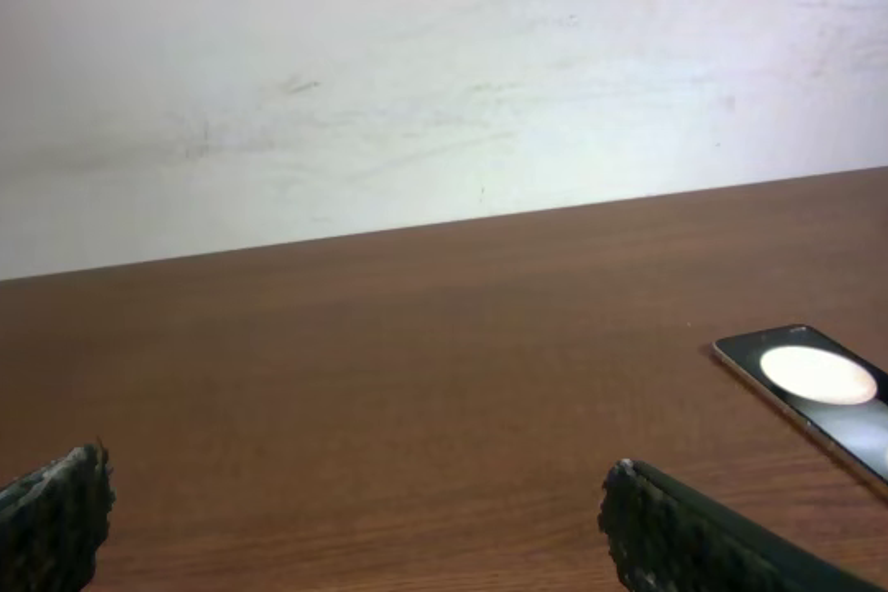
- Report the distance the phone lies ahead of the fingertips along the gripper's heading. [cm] Leave out the unit.
= 19.3
- how much to nudge the hand left or right for the phone
[cm]
= 27.9 right
